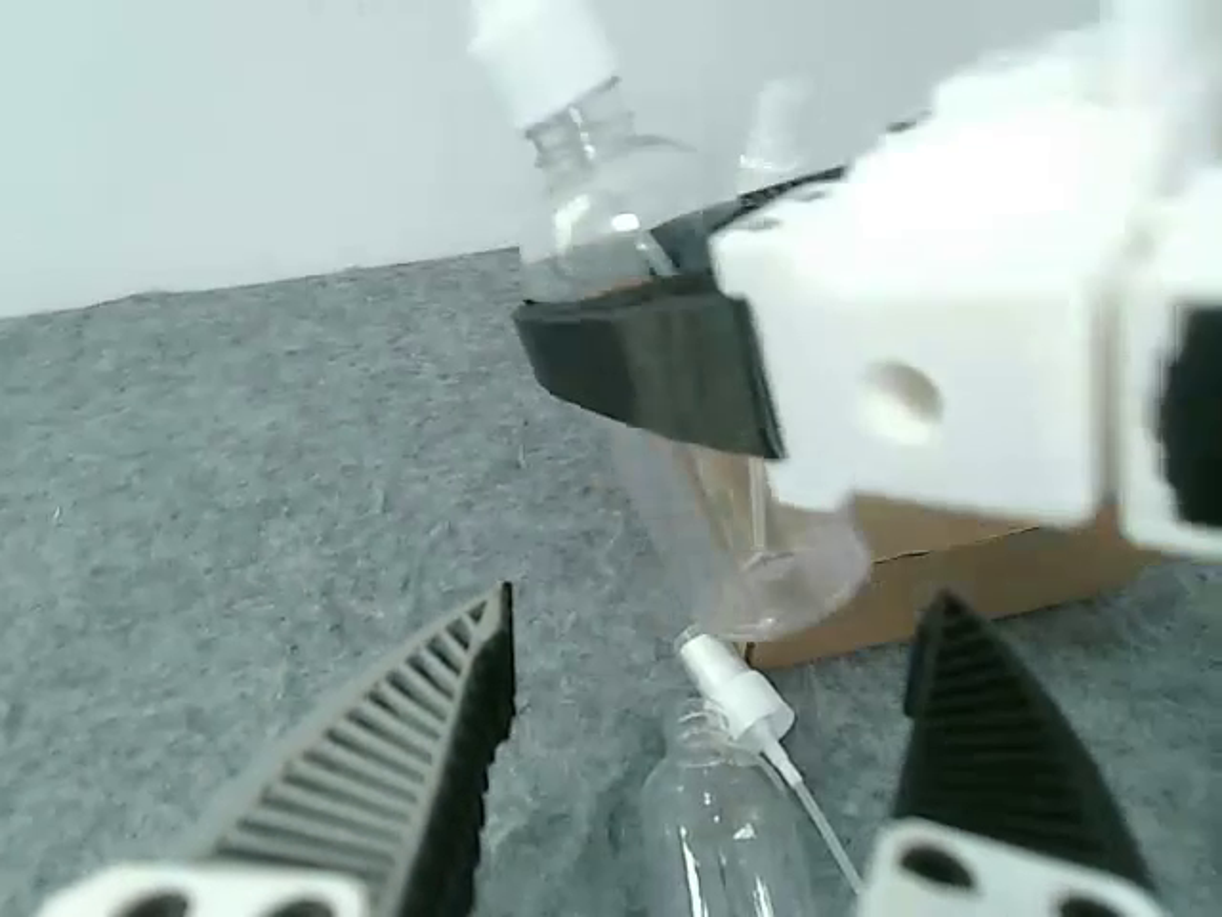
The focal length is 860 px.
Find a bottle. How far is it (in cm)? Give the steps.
Pixel: (722, 849)
Edge pixels: (640, 813), (793, 805)
Apparent size = √((793 − 640)² + (813 − 805)²) = 153 px
Actual size ≈ 4.2 cm
Depth = focal length × actual size ÷ apparent size = 860 × 4.2 ÷ 153 = 23.6 cm
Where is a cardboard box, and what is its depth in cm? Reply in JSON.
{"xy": [1012, 568], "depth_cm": 25.3}
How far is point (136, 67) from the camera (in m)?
0.362
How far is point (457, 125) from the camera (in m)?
0.406
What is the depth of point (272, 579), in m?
0.293
